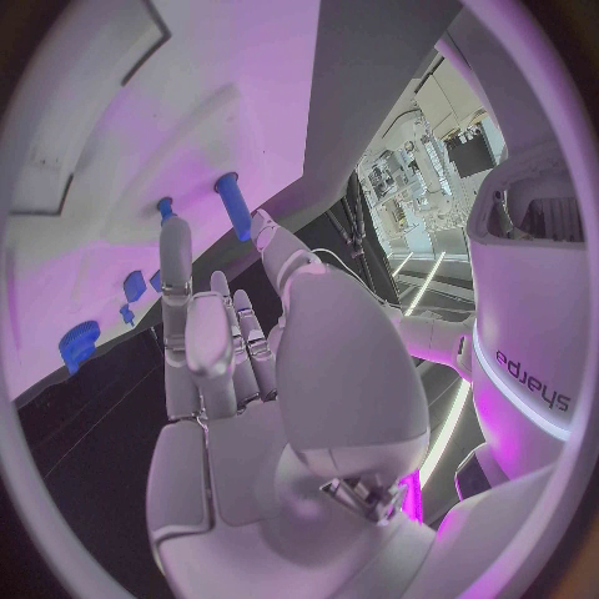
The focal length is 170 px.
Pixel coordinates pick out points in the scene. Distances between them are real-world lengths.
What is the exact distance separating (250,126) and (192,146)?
0.129 feet

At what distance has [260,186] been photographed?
0.548 ft

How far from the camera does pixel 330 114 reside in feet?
0.379

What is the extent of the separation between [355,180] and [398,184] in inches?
122.27

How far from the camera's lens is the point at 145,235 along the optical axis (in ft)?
0.317

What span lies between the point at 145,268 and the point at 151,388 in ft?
2.642

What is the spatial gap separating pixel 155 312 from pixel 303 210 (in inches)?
15.51

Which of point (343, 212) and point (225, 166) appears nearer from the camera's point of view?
point (225, 166)

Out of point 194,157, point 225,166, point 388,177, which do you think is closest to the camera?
point 194,157

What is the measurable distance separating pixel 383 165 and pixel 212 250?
12.013ft

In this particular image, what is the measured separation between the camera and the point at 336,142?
172 millimetres

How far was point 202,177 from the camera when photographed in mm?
97

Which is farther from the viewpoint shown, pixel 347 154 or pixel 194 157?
pixel 347 154

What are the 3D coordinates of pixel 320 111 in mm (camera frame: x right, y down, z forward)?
(23, -127, 108)

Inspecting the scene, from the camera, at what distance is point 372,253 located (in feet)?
4.486

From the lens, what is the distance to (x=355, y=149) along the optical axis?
215 mm

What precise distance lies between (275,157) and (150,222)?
0.115 meters

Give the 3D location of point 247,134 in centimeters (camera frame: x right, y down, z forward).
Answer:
(-3.1, -8.9, 9.0)

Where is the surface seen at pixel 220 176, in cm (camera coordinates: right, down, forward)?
(-5.6, -7.5, 10.9)

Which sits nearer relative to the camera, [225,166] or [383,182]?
[225,166]

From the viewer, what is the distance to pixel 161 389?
64.8 cm

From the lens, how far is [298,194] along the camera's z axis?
271 millimetres

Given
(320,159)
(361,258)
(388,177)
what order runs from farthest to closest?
(388,177)
(361,258)
(320,159)
